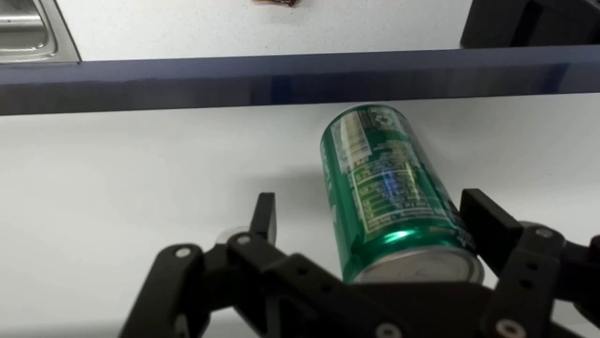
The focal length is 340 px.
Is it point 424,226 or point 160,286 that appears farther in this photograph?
point 424,226

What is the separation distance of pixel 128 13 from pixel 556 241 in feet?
2.88

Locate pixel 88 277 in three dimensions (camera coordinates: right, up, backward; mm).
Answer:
(-144, -73, -231)

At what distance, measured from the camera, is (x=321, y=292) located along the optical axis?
8.5cm

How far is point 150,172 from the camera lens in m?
0.21

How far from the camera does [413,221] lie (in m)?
0.13

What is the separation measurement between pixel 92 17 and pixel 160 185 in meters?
0.75

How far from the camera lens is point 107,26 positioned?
775 mm

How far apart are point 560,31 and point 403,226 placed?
64.0 centimetres

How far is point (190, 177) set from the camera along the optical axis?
213mm

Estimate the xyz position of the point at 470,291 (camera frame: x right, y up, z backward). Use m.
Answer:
(0.045, -0.033, -0.092)

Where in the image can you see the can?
(388,178)

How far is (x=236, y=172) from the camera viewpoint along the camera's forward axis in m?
0.21

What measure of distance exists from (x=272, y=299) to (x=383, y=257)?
0.05 meters

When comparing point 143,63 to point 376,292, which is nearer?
point 376,292

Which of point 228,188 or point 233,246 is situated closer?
point 233,246

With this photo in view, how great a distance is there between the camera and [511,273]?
90 mm

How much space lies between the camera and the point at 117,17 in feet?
2.51
